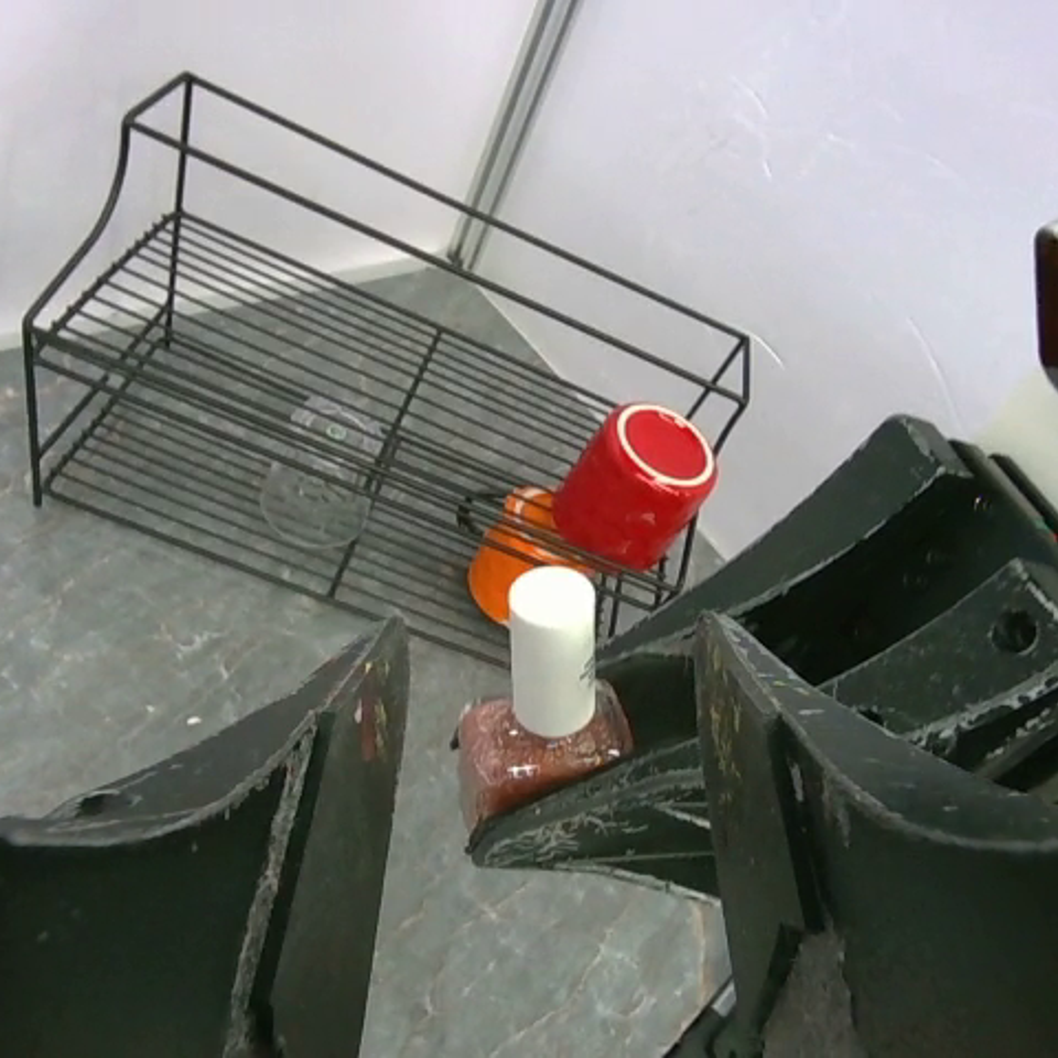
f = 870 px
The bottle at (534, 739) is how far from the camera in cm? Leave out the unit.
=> 17.1
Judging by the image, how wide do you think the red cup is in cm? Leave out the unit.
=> 8.1
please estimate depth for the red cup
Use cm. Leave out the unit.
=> 53.7
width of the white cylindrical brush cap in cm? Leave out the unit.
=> 1.5
